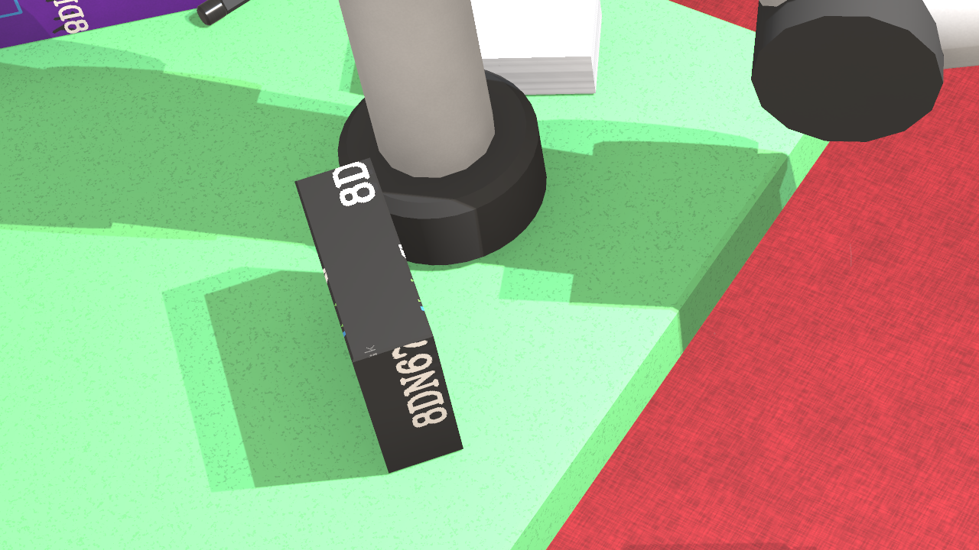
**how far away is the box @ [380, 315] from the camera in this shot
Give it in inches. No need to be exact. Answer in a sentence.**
The distance from the camera to the box @ [380, 315] comes out to 24in.

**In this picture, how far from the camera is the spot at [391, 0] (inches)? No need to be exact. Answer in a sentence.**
In this image, the depth of the spot at [391, 0] is roughly 24in.

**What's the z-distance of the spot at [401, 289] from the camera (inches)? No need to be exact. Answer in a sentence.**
In this image, the depth of the spot at [401, 289] is roughly 24in.

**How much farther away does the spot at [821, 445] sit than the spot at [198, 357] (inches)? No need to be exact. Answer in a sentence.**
The camera's distance to the spot at [821, 445] is greater than its distance to the spot at [198, 357] by 29in.

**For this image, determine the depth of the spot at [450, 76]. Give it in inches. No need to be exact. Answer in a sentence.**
The range from the camera to the spot at [450, 76] is 26in.

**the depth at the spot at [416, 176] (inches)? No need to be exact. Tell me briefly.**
From the lens, the spot at [416, 176] is about 27in away.

